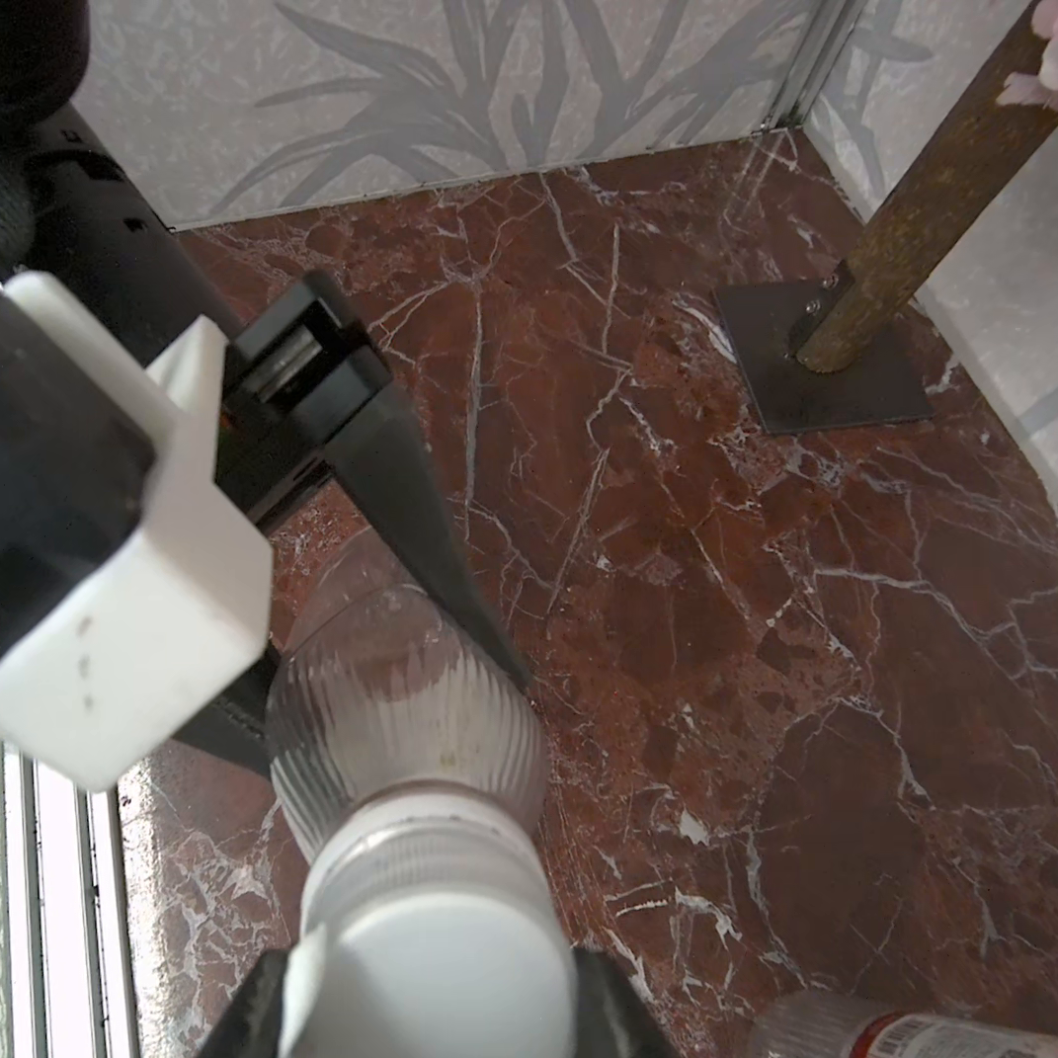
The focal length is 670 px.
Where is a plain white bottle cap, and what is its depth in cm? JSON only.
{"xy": [442, 1030], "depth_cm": 8.1}
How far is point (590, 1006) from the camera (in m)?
0.08
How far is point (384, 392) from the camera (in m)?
0.14
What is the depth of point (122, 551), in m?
0.07
